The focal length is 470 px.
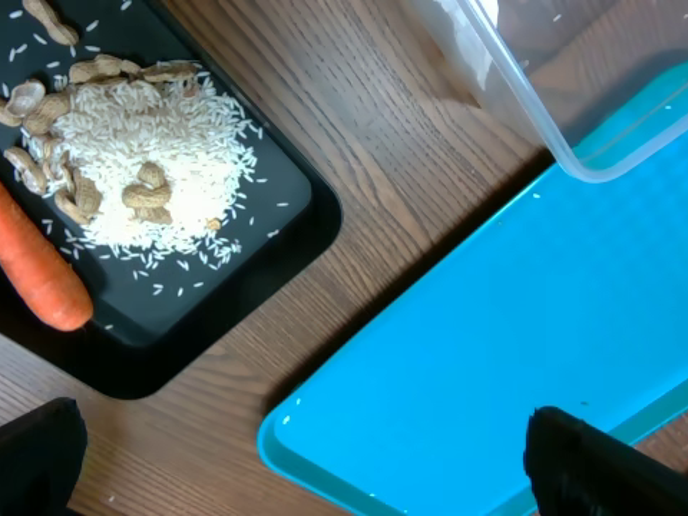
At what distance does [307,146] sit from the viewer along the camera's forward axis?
27.0cm

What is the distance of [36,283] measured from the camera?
9.56 inches

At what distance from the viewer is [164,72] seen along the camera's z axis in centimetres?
22.9

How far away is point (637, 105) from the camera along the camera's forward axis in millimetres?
304

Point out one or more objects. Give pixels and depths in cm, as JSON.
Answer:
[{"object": "carrot", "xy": [2, 217], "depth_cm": 23.1}]

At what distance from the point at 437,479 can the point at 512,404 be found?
0.105 m

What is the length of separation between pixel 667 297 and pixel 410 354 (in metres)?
0.212

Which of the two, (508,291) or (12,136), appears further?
(508,291)

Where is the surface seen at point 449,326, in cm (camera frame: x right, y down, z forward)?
(7.8, 5.1, 35.5)

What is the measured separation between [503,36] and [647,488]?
0.256 meters

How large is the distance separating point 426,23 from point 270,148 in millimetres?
107

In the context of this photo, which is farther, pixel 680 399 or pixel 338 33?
pixel 680 399

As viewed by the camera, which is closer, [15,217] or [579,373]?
[15,217]

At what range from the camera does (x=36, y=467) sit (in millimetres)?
75

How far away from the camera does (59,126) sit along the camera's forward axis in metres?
0.225

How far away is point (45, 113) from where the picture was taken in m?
0.220

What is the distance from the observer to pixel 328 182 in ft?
0.929

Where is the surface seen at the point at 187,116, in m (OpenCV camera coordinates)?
(-0.083, -0.074, 0.239)
